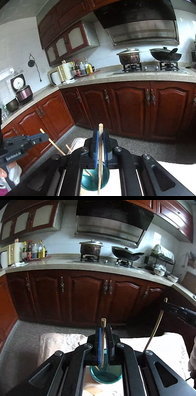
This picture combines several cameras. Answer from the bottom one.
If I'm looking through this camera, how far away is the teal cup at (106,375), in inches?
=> 9.1 in
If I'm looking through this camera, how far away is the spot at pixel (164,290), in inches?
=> 35.0 in
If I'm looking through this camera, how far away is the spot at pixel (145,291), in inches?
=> 35.1 in
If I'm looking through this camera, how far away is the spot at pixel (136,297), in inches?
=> 36.2 in
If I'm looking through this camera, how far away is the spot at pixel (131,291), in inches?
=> 34.6 in
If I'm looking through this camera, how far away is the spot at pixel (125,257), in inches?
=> 34.5 in
